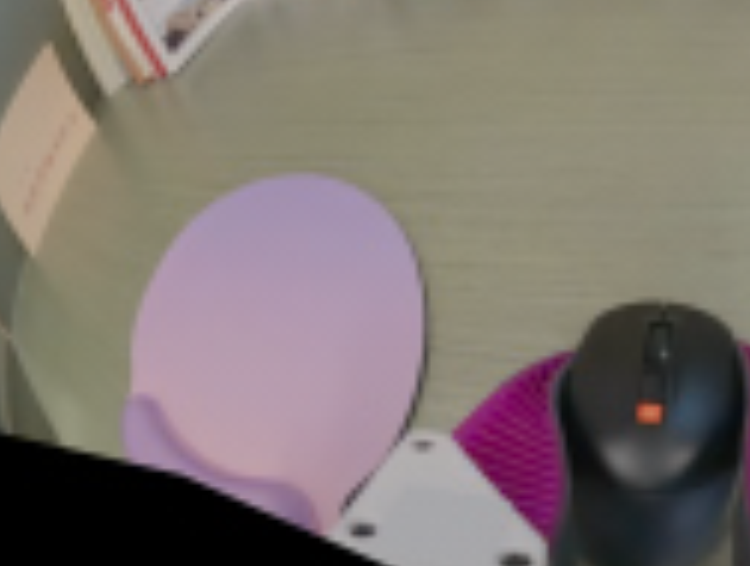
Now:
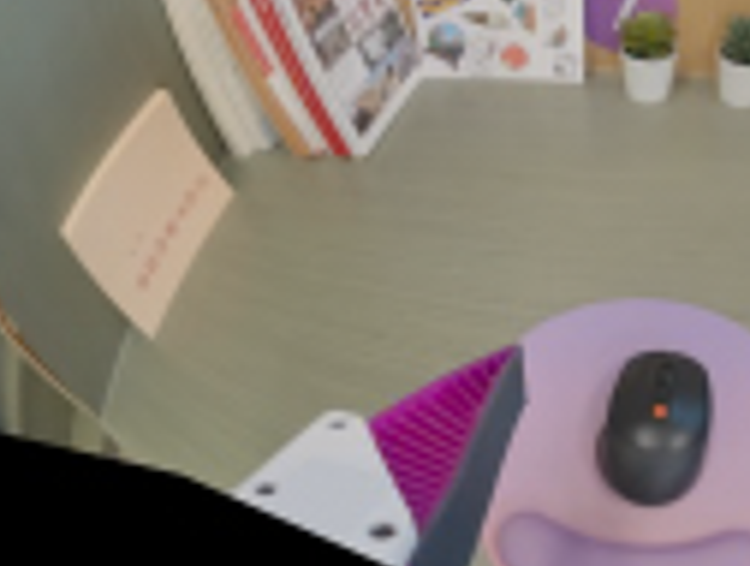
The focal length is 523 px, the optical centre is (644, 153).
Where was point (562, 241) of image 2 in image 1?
[267, 121]
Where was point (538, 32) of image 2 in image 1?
out of view
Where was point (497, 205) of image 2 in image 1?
[237, 95]
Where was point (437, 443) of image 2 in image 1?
on the gripper
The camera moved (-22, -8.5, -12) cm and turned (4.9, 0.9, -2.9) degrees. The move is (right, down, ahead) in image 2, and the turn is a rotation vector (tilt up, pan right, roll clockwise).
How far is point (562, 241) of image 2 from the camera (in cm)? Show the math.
In image 1: (267, 121)
Lens distortion: too large to triangulate
Depth by eye ≈ 43.5 cm
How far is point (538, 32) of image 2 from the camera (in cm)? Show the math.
In image 1: out of view, so can't triangulate
Depth by eye ≈ 58.5 cm
